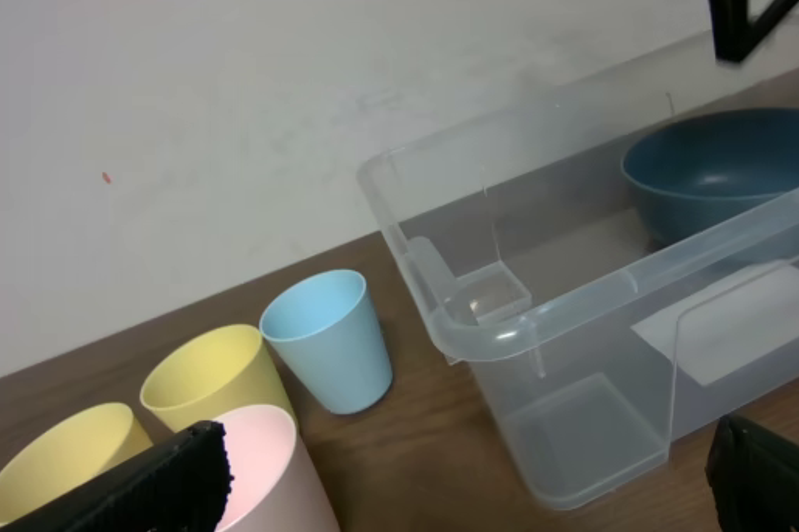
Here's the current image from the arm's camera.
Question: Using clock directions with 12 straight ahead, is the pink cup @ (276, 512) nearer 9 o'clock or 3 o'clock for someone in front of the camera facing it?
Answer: 3 o'clock

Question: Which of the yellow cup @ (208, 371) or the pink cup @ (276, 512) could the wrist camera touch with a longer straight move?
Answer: the yellow cup

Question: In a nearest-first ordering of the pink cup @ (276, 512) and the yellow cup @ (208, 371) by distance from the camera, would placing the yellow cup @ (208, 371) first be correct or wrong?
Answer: wrong

